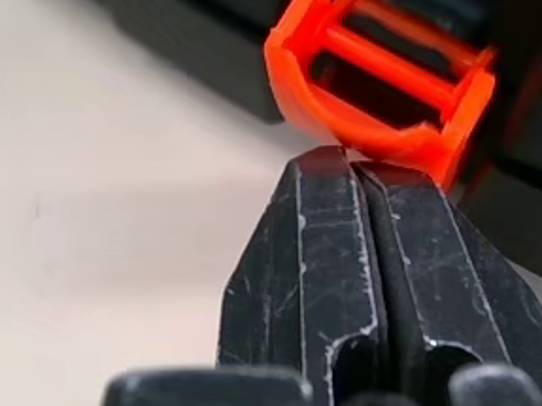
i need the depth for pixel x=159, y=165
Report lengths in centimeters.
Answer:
13.9
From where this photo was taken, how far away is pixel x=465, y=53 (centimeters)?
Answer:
10.3
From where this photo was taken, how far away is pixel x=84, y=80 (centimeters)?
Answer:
14.7
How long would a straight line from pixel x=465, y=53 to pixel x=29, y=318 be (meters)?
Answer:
0.079
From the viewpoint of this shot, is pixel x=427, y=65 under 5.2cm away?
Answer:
no
